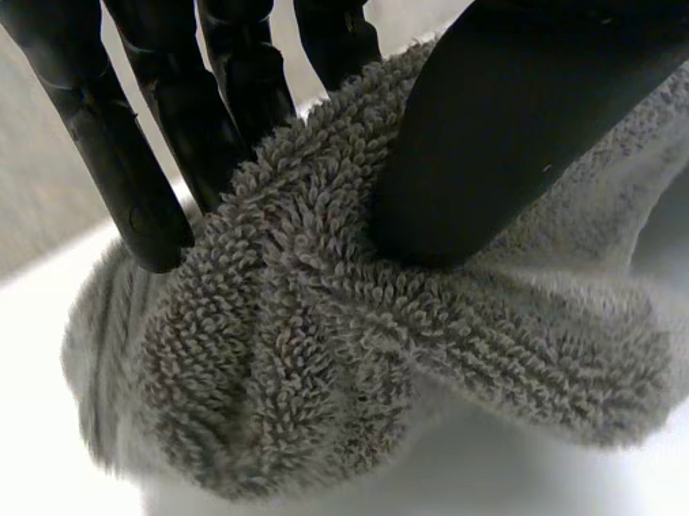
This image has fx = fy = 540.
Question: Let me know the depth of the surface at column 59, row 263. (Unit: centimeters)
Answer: Approximately 59.1 cm.

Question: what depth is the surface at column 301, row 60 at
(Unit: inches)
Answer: Approximately 28.2 in.

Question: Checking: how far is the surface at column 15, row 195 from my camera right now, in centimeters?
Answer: Approximately 59.4 cm.

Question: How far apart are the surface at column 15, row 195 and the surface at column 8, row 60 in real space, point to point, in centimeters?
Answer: Approximately 14.9 cm.

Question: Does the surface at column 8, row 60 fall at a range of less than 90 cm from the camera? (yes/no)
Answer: Yes.

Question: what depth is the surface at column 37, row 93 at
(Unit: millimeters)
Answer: Approximately 578 mm.

